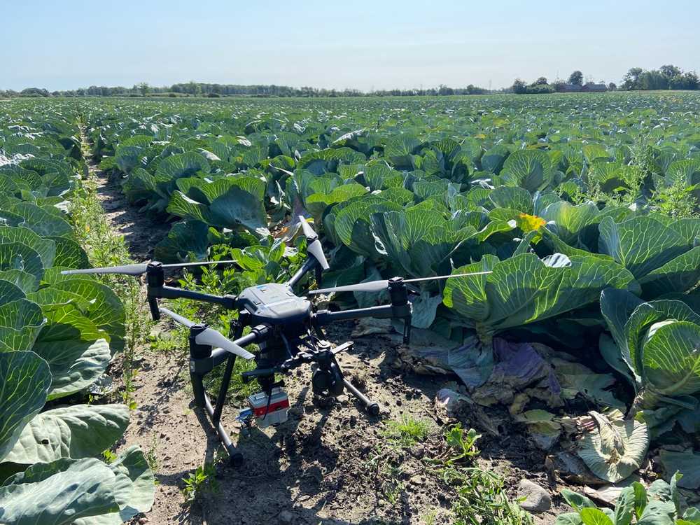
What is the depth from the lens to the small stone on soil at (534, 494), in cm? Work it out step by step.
Opposite edges: (532, 481), (532, 513)
Physical size across the view ≈ 13.1 cm
Apparent size = 513 - 481 = 32 px
Focal length ≈ 490 px
Depth = focal length × physical size / apparent size = 490 × 13.1 / 32 = 200.6 cm
